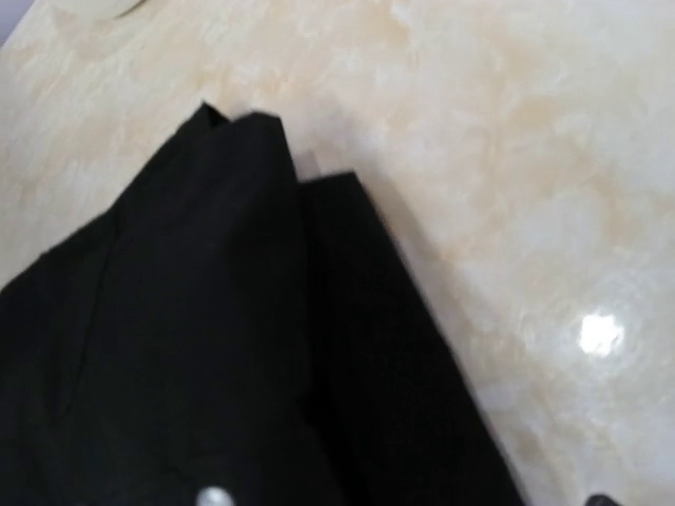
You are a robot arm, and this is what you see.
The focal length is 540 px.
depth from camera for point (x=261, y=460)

5 in from the camera.

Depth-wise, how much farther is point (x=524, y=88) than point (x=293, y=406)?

About 2 in.

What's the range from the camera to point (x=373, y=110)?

Around 8 in.

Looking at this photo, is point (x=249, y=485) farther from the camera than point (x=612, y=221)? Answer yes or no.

no

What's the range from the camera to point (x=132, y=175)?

11 in, roughly.

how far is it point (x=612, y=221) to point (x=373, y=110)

I get 4 in.

